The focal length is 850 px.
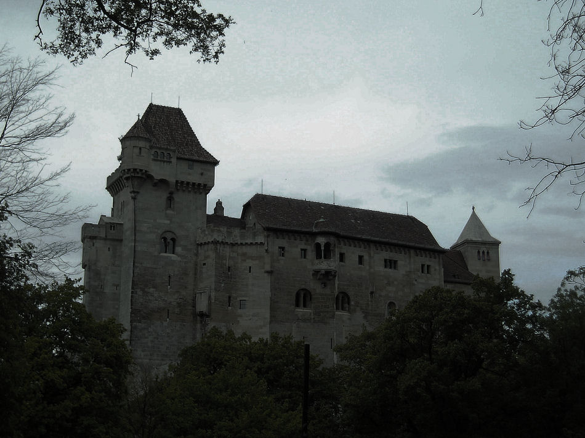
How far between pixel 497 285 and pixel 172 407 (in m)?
19.4

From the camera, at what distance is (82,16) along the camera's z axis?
18484mm

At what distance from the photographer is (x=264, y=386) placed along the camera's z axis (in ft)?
178

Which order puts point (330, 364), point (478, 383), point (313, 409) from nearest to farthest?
point (478, 383), point (313, 409), point (330, 364)

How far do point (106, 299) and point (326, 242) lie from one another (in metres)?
19.6

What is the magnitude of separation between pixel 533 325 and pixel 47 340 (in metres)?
26.0

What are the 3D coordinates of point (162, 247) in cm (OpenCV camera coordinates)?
(-1107, 241, 7212)

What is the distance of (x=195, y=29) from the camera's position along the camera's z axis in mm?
18547

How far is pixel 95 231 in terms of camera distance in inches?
2869

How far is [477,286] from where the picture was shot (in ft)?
161

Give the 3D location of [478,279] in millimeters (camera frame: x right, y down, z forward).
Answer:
(10743, 3492, 49094)

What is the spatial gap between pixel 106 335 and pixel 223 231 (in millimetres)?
27304

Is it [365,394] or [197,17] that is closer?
[197,17]

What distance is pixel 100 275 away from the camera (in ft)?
235

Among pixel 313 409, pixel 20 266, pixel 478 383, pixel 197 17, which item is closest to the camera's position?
pixel 197 17

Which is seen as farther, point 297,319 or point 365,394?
point 297,319

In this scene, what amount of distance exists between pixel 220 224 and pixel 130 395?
26816 millimetres

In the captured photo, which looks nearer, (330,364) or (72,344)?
(72,344)

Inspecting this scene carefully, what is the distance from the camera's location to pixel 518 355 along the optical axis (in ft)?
151

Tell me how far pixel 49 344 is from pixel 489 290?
956 inches

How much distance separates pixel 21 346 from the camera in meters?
28.3

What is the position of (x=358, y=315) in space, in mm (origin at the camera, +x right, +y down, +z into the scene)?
(5898, 8695, 76312)

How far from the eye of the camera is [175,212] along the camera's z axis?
73375 mm
